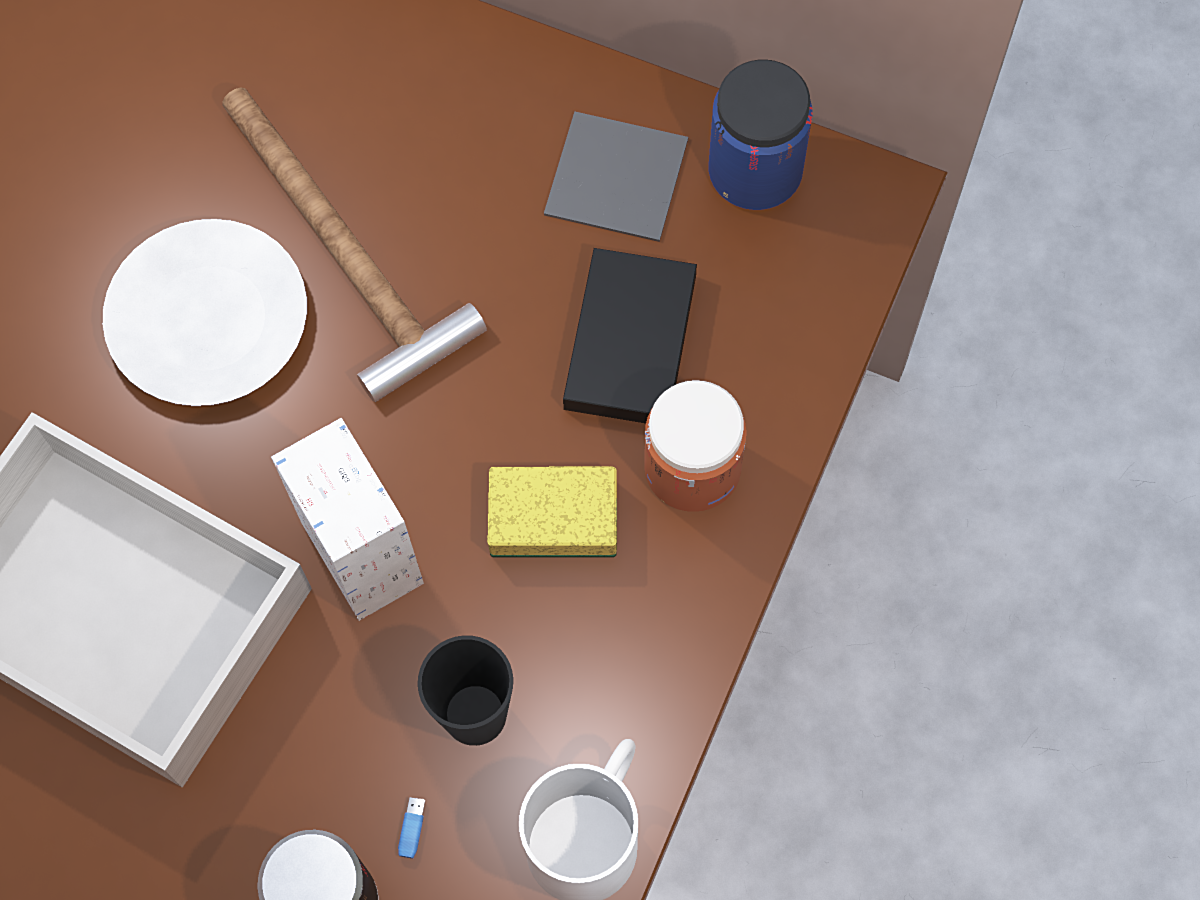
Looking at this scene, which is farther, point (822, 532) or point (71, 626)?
point (822, 532)

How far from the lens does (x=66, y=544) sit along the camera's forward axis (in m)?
1.668

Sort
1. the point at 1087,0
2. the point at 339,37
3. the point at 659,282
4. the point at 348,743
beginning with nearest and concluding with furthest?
the point at 348,743
the point at 659,282
the point at 339,37
the point at 1087,0

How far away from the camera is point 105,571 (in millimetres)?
1659

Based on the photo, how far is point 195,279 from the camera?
174.7 centimetres

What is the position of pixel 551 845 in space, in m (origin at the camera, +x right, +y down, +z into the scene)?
(-0.037, 0.299, 1.578)

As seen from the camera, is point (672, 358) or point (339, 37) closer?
point (672, 358)

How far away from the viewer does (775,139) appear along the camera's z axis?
165.6cm

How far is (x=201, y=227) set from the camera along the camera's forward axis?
5.739ft

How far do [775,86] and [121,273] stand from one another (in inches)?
22.07

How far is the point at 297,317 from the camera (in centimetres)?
172.0

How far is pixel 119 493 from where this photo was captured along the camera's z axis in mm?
1682

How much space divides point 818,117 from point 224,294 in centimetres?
57.5

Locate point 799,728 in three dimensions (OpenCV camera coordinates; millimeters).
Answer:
(214, 299, 2240)

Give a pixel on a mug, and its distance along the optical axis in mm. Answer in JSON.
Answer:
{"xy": [582, 828], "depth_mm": 1582}

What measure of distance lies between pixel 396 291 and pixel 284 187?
13.2 cm

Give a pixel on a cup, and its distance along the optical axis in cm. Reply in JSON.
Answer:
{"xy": [467, 688], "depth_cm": 162.1}

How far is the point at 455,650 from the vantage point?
1.548 m

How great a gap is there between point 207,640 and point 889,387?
1000 mm
